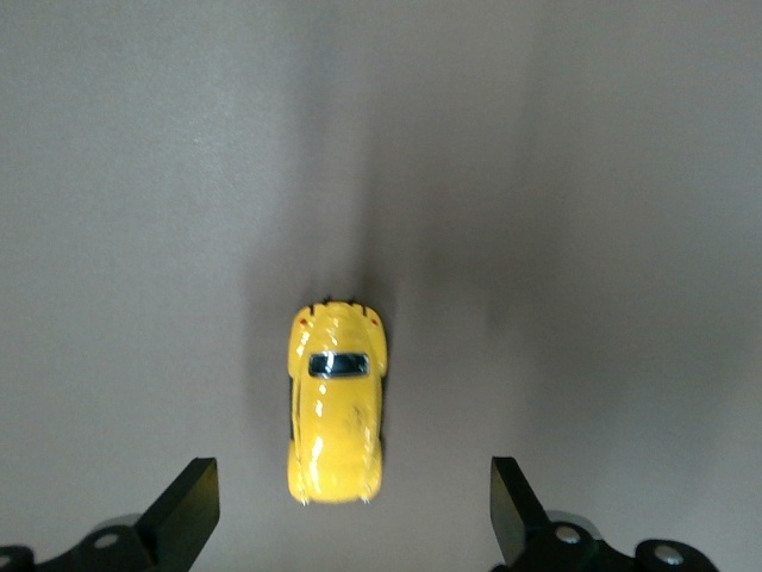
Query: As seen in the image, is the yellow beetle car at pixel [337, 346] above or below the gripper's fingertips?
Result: Above
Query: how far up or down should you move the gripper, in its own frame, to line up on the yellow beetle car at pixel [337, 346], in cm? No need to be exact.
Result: Up: 4 centimeters
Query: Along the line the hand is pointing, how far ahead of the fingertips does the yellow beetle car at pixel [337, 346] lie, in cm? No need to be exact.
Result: Approximately 4 centimeters
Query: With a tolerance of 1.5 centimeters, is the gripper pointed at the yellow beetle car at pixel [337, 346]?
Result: No
